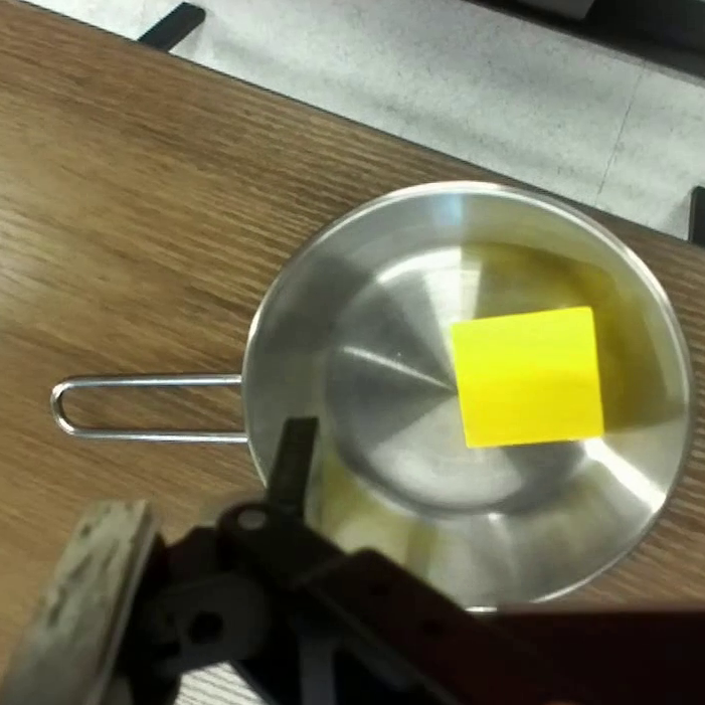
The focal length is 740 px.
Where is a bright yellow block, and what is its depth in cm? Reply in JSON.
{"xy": [524, 353], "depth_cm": 21.5}
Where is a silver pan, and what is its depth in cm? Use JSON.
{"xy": [506, 521], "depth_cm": 25.2}
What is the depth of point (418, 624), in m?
0.085
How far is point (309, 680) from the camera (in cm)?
9.7
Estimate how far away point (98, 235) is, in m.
0.257
